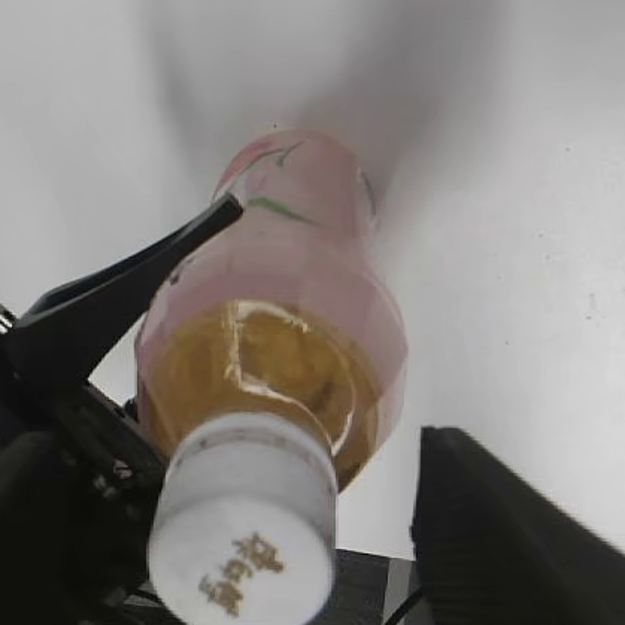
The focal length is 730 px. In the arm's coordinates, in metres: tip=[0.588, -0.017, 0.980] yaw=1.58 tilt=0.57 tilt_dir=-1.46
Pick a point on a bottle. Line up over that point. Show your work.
Bottle: pixel (288, 330)
Going straight down, the gripper lands at: (239, 484)
Gap right in the picture ≈ -0.010 m (measured in the arm's xy plane; from this camera angle, the point appears right of the landing spot)
Gap up in the picture ≈ 0.010 m
Picture right, in the arm's axes = (cos(yaw), sin(yaw)) = (cos(1.58), sin(1.58)) = (-0.009, 1.000)
Picture up, in the arm's axes = (-sin(yaw), cos(yaw)) = (-1.000, -0.009)
Move = gap right × picture right + gap up × picture up = -0.010 × (-0.009, 1.000) + 0.010 × (-1.000, -0.009) = (-0.010, -0.010) m
Goal = tip + move = (0.588, -0.017) + (-0.010, -0.010) = (0.578, -0.027) m
Distance to move = √((-0.010)² + (-0.010)²) = 0.014 m
Lined up before the move (within 0.02 m)? 0.014 < 0.02, so yes
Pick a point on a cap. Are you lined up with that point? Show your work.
Cap: pixel (243, 525)
Going straight down, the gripper lands at: (239, 484)
Gap right in the picture ≈ 0.004 m
Gap up in the picture ≈ -0.003 m
Picture right, in the arm's axes = (cos(yaw), sin(yaw)) = (cos(1.58), sin(1.58)) = (-0.009, 1.000)
Picture up, in the arm's axes = (-sin(yaw), cos(yaw)) = (-1.000, -0.009)
Move = gap right × picture right + gap up × picture up = 0.004 × (-0.009, 1.000) + (-0.003) × (-1.000, -0.009) = (0.003, 0.004) m
Goal = tip + move = (0.588, -0.017) + (0.003, 0.004) = (0.591, -0.013) m
Distance to move = √(0.003² + 0.004²) = 0.005 m
Lined up (within 0.02 m)? 0.005 < 0.02, so yes
